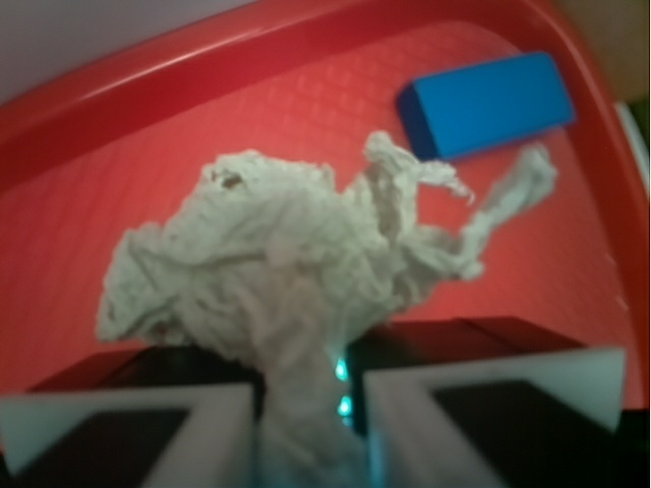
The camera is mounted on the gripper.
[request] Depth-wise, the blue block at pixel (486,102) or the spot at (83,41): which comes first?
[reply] The nearer one is the spot at (83,41).
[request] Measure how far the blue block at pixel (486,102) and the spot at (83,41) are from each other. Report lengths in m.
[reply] 0.130 metres or so.
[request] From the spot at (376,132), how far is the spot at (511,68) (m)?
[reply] It comes to 0.054 metres.
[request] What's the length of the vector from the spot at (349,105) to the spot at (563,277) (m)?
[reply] Around 0.109 metres.
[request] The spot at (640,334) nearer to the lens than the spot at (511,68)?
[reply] nope
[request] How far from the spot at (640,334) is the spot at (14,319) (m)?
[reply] That's roughly 0.250 metres.
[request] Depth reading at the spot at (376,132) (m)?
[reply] The spot at (376,132) sits about 0.120 metres away.
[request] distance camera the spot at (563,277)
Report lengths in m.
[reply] The camera is 0.130 metres from the spot at (563,277).
